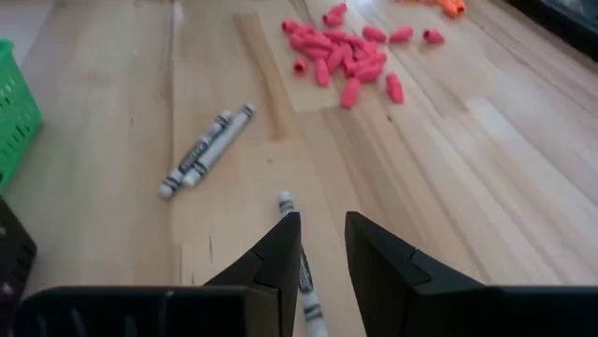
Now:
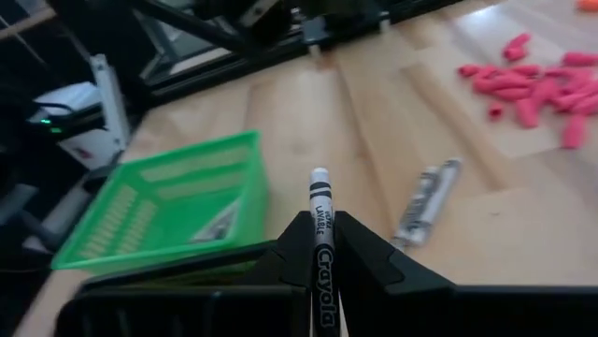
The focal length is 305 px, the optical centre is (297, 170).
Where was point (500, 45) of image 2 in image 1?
[323, 9]
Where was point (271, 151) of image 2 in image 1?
[60, 79]
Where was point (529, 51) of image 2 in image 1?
[345, 20]
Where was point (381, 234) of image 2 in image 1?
[158, 175]
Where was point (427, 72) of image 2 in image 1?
[256, 22]
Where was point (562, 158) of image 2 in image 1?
[336, 115]
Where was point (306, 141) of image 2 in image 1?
[108, 73]
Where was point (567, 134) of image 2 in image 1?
[346, 95]
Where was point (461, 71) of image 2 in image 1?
[283, 26]
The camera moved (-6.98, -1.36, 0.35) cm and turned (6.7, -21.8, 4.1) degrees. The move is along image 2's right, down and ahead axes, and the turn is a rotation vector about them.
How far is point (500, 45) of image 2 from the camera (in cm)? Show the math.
In image 1: (323, 9)
Lens distortion: small
Corrected for the turn = (323, 9) rotated by (-6.7, 21.8, -4.1) degrees = (433, 33)
Shift in x = 433 - 500 = -67 px
Pixels from centre = 433 - 297 = 136 px
Depth = (focal length × move right - pixels from centre × move ahead) / shift = (305 × (-6.98) - 136 × 0.35) / (-67) = (-2128.9 - 47.6) / (-67) = -2176.5 / (-67) = 32.5 cm
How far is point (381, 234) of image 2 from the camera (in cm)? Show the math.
In image 1: (158, 175)
Lens distortion: small
Corrected for the turn = (158, 175) rotated by (-6.7, 21.8, -4.1) degrees = (284, 214)
Shift in x = 284 - 381 = -97 px
Pixels from centre = 284 - 297 = -13 px
Depth = (focal length × move right - pixels from centre × move ahead) / shift = (305 × (-6.98) - (-13) × 0.35) / (-97) = (-2128.9 - (-4.55)) / (-97) = -2124.35 / (-97) = 21.9 cm
